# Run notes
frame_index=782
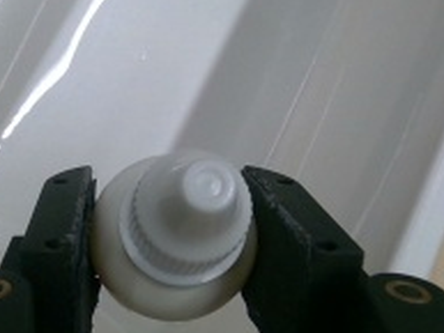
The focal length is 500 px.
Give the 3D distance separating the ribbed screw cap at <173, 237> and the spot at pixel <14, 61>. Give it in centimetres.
18.1

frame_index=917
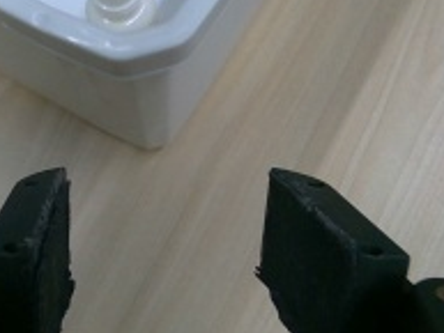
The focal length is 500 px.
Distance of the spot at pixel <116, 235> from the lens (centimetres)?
24.2

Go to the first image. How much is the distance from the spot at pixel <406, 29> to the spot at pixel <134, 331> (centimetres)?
19.4

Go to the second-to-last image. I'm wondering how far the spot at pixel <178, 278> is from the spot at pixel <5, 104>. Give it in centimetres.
17.0

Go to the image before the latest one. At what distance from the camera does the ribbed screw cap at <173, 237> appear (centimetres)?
7.9

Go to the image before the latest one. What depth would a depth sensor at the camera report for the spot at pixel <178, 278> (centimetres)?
8.5

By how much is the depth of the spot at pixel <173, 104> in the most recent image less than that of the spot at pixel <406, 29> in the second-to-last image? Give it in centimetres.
6.2

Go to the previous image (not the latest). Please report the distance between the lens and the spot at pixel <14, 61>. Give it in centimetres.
22.3

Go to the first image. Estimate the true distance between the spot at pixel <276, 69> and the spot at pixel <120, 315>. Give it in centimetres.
13.5

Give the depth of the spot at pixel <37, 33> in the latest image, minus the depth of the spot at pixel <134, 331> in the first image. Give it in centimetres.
-8.2

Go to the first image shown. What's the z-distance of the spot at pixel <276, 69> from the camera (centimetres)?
24.7

